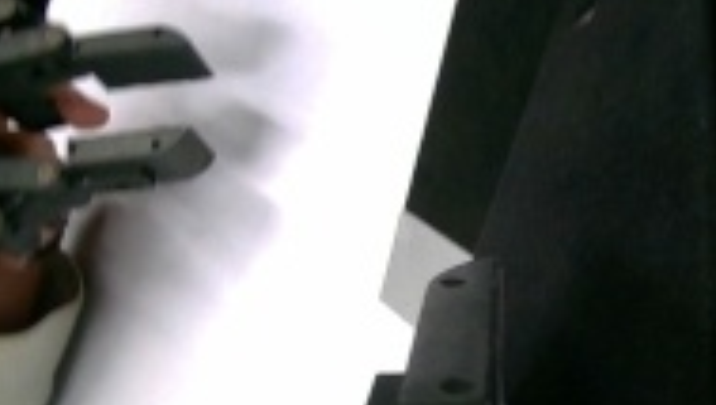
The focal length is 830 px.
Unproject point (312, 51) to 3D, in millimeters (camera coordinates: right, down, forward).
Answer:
(-14, -52, 302)

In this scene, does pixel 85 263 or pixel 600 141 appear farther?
pixel 85 263

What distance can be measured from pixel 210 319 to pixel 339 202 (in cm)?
8.1

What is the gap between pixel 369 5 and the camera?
0.282 m

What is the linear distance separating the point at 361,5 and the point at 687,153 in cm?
19.6

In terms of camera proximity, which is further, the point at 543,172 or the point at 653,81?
the point at 543,172

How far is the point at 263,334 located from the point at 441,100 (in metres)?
0.107

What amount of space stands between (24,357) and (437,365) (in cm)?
33.4

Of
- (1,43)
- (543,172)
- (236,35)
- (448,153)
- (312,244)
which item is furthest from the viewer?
(236,35)

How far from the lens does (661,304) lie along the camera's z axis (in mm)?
88

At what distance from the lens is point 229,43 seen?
34.9cm

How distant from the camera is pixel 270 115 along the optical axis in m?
0.316

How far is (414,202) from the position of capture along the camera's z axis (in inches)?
9.46

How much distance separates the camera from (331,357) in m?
0.261

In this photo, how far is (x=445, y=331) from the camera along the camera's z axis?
85mm

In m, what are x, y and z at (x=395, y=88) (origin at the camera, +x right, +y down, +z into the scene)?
(0.013, -0.035, 0.261)

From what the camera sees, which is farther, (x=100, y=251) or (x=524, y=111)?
(x=100, y=251)

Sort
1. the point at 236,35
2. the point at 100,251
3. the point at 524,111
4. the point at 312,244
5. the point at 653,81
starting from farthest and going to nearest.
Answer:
1. the point at 100,251
2. the point at 236,35
3. the point at 312,244
4. the point at 524,111
5. the point at 653,81

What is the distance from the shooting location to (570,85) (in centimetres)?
17.9

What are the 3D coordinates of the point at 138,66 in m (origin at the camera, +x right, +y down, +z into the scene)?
(-0.075, -0.047, 0.318)

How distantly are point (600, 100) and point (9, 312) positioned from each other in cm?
30.6

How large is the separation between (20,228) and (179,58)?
7.9cm

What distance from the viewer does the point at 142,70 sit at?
0.319 metres
